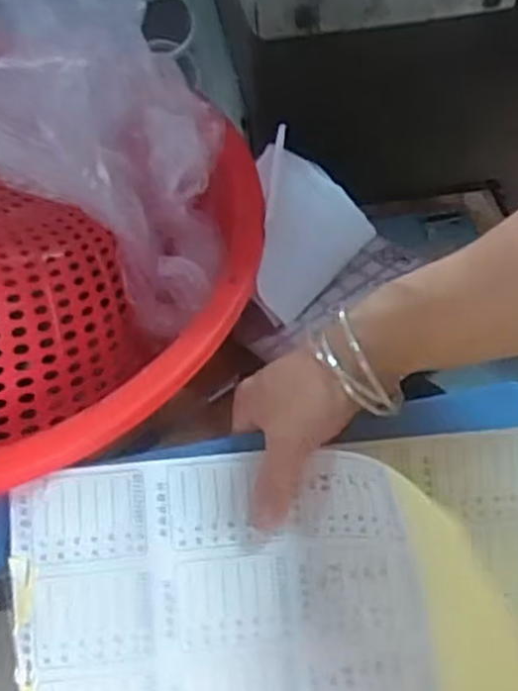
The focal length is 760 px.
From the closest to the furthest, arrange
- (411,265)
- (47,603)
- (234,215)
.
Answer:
(47,603)
(234,215)
(411,265)

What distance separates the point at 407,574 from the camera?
389 mm

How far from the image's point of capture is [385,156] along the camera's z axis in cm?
66.5

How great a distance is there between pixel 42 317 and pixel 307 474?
16.9 centimetres

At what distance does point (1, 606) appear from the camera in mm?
390

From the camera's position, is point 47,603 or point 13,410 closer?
point 47,603

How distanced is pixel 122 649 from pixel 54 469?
0.097 metres

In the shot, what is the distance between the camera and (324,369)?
0.371m

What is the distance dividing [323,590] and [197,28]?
835 millimetres

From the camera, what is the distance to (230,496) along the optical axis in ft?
1.306

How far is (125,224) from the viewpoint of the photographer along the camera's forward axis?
0.454 meters

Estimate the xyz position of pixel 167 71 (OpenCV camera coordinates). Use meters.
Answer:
(-0.062, -0.188, 0.533)

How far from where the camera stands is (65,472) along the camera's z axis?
15.63 inches

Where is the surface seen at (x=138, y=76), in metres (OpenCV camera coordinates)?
(-0.081, -0.181, 0.525)

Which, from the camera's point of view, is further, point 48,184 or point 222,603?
point 48,184

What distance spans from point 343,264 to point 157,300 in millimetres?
166

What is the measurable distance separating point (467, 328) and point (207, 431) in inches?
10.65

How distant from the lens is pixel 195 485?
0.398 m

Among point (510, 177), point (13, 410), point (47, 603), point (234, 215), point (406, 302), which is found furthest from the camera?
point (510, 177)

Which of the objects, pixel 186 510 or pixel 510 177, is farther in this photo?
pixel 510 177

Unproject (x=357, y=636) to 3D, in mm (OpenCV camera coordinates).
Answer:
(51, 151, 387)

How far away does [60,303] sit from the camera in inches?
16.93

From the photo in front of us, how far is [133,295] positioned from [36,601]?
0.184m
